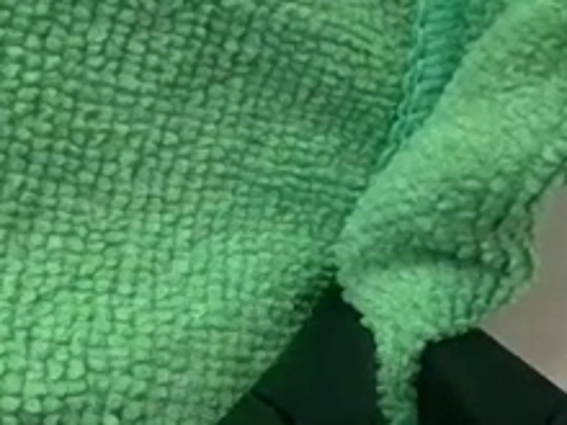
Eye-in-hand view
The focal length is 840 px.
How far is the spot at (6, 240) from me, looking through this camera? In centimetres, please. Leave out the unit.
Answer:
9.7
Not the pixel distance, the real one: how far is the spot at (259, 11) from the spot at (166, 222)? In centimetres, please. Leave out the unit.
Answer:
2.8
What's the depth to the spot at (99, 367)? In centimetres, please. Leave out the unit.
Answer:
9.9
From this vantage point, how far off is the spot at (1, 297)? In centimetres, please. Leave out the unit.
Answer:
9.7
